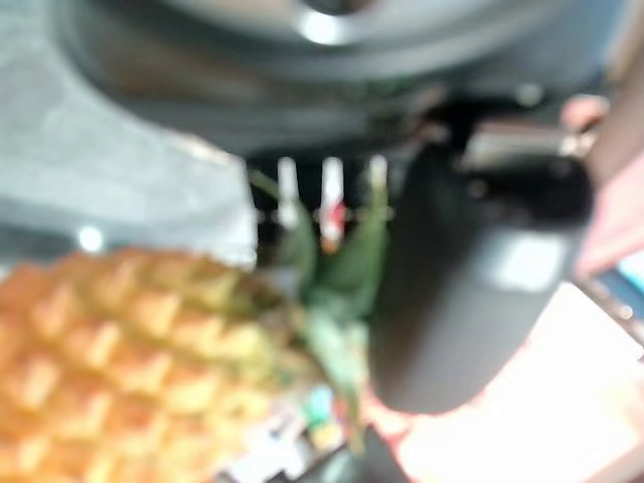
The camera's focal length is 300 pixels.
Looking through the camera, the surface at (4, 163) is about 422 mm away.
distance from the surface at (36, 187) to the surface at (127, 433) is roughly 583 mm
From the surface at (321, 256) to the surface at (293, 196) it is 23 mm.
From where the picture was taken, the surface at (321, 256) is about 111 mm away.
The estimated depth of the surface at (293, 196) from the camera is 108 mm.
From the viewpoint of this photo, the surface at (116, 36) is 38 mm away.
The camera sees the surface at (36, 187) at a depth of 469 mm.
